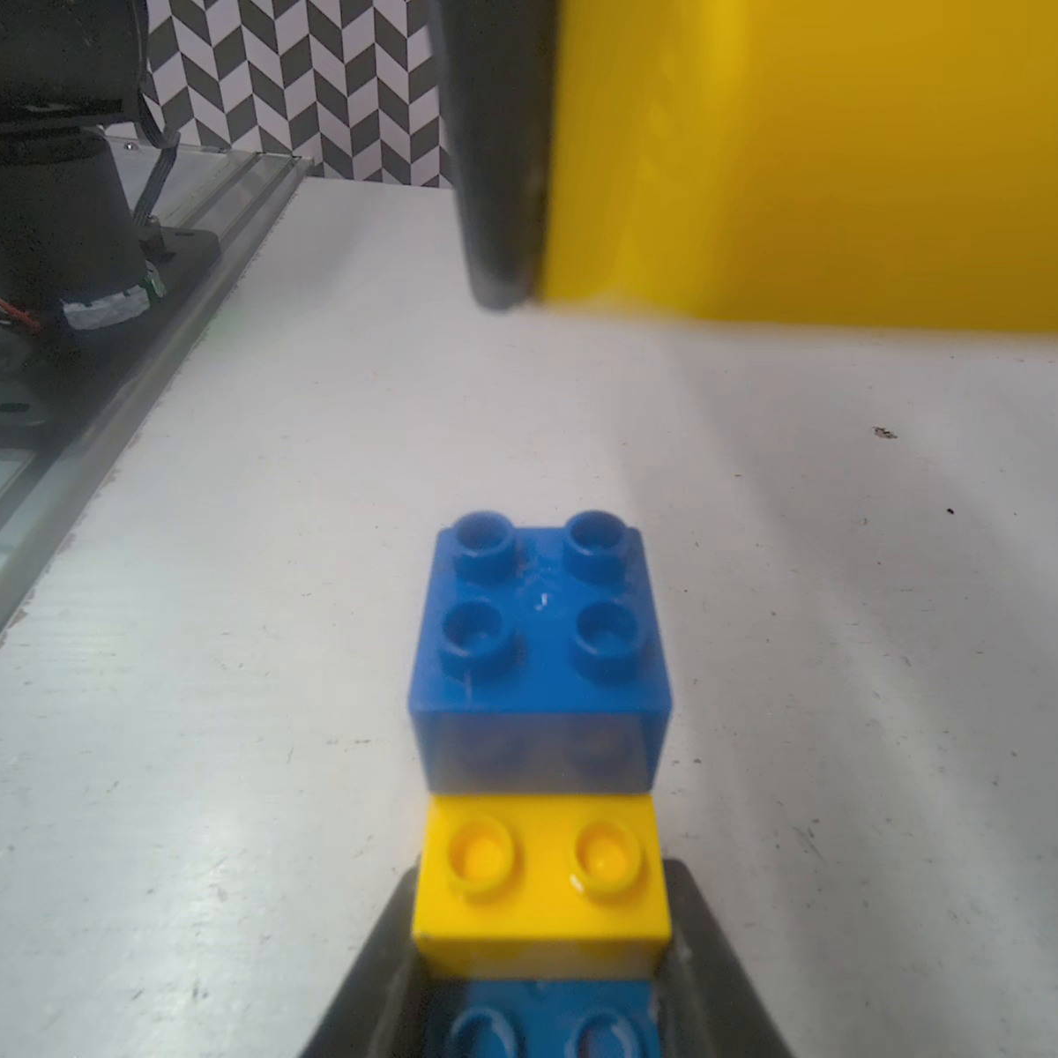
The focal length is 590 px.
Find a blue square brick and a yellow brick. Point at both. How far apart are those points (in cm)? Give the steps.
Blue square brick: pixel (542, 674), depth: about 7.3 cm
Yellow brick: pixel (542, 897), depth: about 7.1 cm
Difference across the image: about 2.5 cm
Depth difference = 7.3 - 7.1 = 0.2 cm
Total distance = sqrt(difference across the image^2 + depth difference^2) = sqrt(2.5^2 + 0.2^2) = 2.5 cm
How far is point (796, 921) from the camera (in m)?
0.12
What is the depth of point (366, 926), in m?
0.12
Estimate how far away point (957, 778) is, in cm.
15.3
